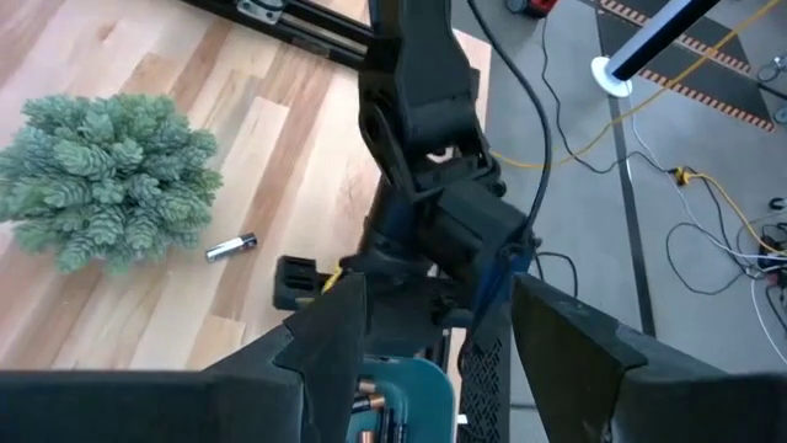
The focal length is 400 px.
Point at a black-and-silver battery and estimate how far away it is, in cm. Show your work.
Pixel: (244, 241)
Endpoints: (205, 256), (255, 238)
Size in pixels = √((255 − 205)² + (256 − 238)²) = 53 px
Actual size ≈ 5.0 cm
Depth = focal length × actual size ÷ size in pixels = 400 × 5.0 ÷ 53 = 37.7 cm
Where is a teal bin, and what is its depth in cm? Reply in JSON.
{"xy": [413, 383], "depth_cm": 37.2}
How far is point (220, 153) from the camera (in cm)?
45.0
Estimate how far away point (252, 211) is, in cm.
43.5
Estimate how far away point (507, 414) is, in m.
0.717
